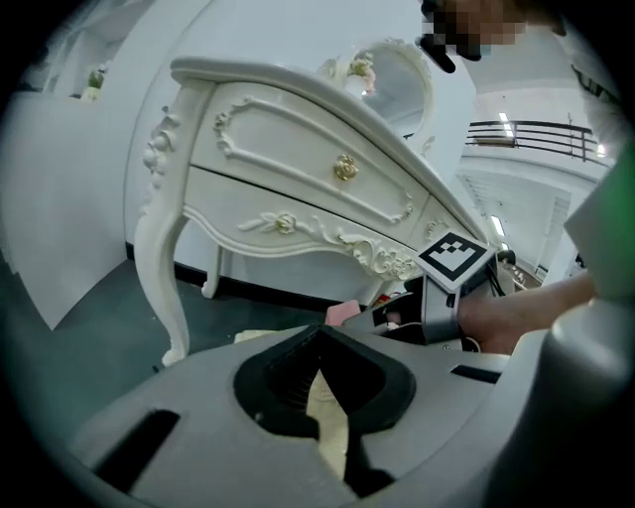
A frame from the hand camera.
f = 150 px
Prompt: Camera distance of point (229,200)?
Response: 0.168 m

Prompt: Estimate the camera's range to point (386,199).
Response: 0.232 m

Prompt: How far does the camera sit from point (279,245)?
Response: 0.212 m

